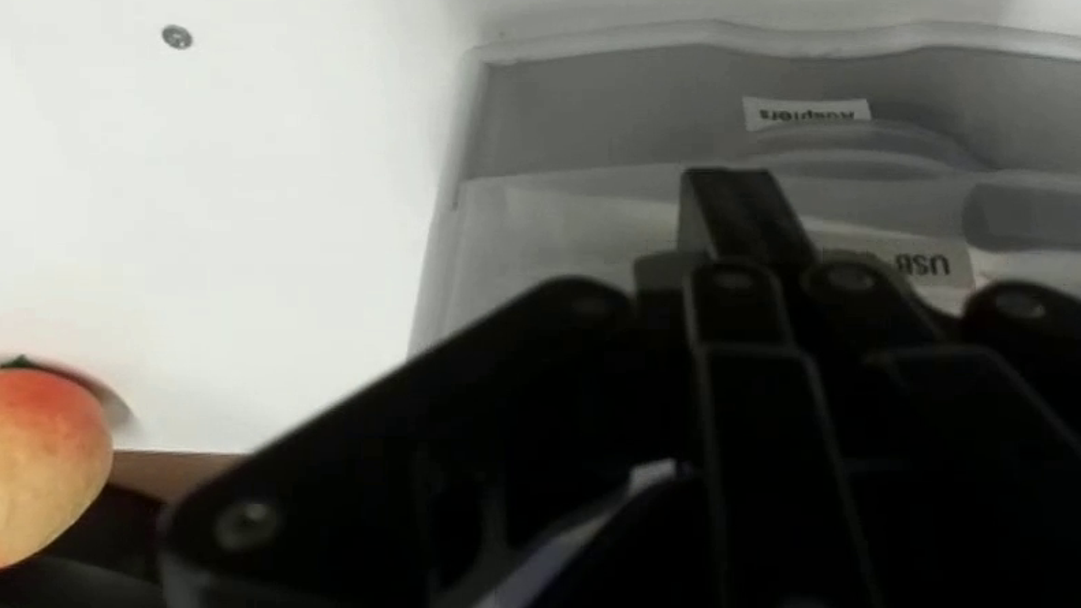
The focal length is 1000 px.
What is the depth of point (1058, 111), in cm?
22.7
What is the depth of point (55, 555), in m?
0.660
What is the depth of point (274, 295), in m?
0.362
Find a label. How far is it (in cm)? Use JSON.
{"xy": [765, 109], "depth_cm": 23.0}
